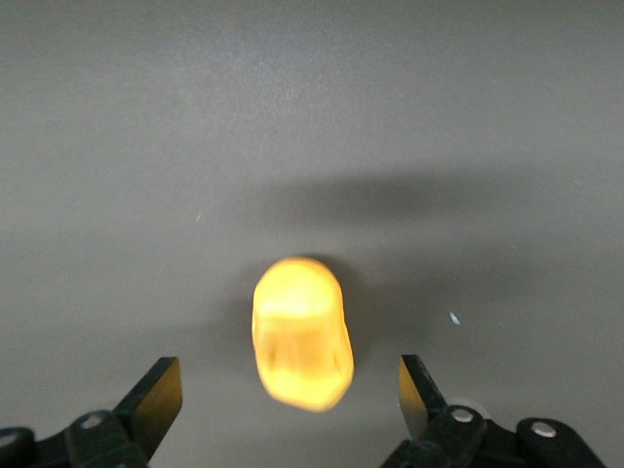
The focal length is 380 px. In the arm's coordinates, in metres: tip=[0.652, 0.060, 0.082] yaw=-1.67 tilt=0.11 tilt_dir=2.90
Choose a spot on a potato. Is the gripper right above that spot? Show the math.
Potato: at (301, 333)
Going straight down, the gripper lands at: (297, 336)
Offset right in the image ≈ 0.003 m
Offset up in the image ≈ 0.001 m
Image right, in the arm's axes = (cos(yaw), sin(yaw)) = (cos(-1.67), sin(-1.67)) = (-0.099, -0.995)
Image up, in the arm's axes = (-sin(yaw), cos(yaw)) = (0.995, -0.099)
Move = offset right × image right + offset up × image up = 0.003 × (-0.099, -0.995) + 0.001 × (0.995, -0.099) = (0.001, -0.003) m
Goal = tip + move = (0.652, 0.060) + (0.001, -0.003) = (0.653, 0.057) m
Length of the move = √(0.001² + (-0.003)²) = 0.003 m
Lined up (within 0.02 m)? 0.003 < 0.02, so yes
